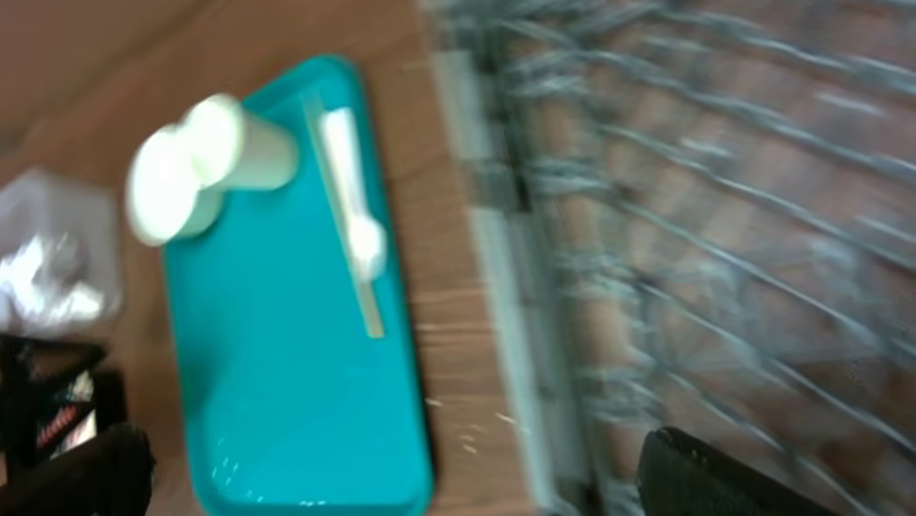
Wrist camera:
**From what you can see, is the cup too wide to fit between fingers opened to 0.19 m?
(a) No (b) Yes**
(a) No

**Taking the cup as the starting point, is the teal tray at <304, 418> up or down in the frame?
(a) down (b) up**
(a) down

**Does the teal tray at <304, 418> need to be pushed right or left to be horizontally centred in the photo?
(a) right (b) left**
(a) right

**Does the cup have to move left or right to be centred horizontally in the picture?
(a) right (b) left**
(a) right

